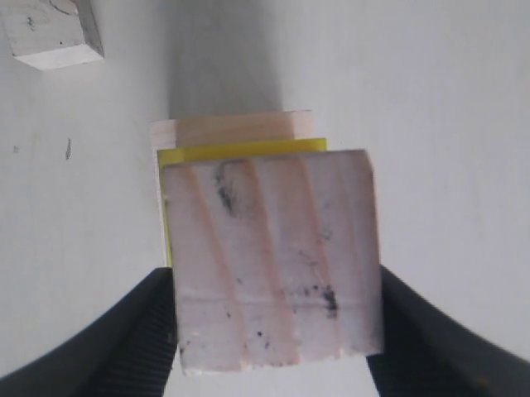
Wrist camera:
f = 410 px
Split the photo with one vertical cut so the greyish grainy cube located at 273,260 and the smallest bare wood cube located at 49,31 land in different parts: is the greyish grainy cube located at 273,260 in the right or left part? Right
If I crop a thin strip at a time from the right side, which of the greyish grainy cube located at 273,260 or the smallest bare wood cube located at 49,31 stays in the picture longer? The smallest bare wood cube
